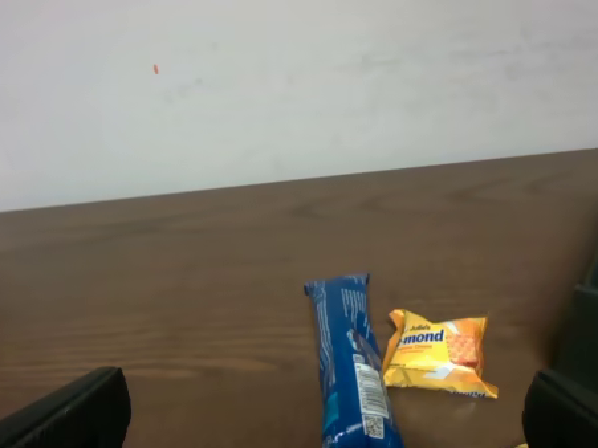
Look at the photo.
So how far away from us is the small yellow almond packet @ (432,357) in this picture (cm)? Leave out the unit.
Answer: 27.7
What's the left-right separation from the fingertips to the small yellow almond packet @ (432,357) (cm)?
Answer: right 7.1
